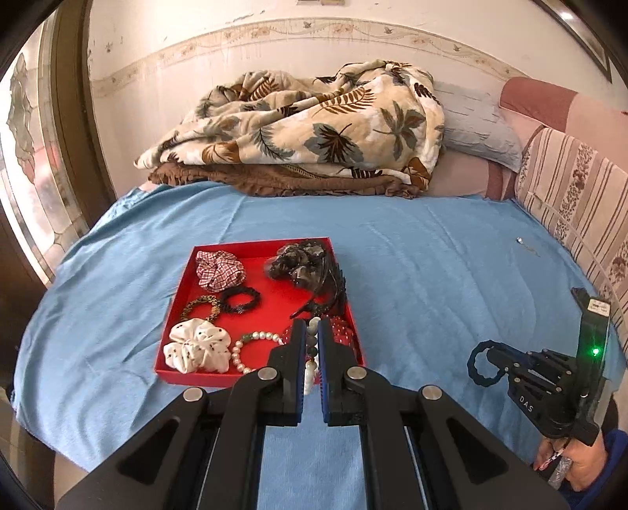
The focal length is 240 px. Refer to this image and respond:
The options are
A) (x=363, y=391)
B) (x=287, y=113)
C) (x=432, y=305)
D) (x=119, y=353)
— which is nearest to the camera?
(x=363, y=391)

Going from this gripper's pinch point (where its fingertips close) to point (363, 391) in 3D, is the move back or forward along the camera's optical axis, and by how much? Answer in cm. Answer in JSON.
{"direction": "back", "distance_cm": 6.1}

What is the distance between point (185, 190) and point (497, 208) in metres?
0.944

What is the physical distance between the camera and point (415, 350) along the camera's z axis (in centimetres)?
27.8

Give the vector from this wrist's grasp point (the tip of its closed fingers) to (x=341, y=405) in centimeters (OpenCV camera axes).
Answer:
(1.0, 1.1, -6.2)

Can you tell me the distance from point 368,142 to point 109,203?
1165 mm

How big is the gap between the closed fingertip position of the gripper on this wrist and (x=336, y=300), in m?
0.172

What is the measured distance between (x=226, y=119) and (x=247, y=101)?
137 millimetres

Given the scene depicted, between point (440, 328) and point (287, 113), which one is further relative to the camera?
point (287, 113)

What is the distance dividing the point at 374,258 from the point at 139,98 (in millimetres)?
1148

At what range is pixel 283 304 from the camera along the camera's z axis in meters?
0.336

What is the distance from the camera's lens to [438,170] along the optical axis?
614 millimetres

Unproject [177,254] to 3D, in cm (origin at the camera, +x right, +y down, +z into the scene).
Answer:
(-26.5, -1.9, 42.2)

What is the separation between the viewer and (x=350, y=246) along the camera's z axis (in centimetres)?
44.5

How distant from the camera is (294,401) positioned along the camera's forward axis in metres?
0.070

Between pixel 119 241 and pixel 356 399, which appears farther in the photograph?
pixel 119 241

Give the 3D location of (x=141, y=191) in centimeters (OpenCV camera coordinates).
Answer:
(-56.4, -23.8, 63.0)

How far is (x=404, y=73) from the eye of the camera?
516 millimetres

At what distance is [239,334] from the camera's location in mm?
294

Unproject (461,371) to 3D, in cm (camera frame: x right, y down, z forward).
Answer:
(19.3, 13.9, 24.5)

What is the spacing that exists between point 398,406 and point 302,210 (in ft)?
1.694

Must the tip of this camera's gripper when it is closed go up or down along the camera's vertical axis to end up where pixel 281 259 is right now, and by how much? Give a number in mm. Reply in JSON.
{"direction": "up", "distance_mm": 41}

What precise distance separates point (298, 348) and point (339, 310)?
0.206 metres

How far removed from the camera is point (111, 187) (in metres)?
0.824

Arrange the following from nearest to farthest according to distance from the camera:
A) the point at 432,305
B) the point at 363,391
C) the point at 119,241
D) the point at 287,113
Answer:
the point at 363,391
the point at 432,305
the point at 119,241
the point at 287,113

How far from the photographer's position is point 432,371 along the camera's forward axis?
0.252 metres
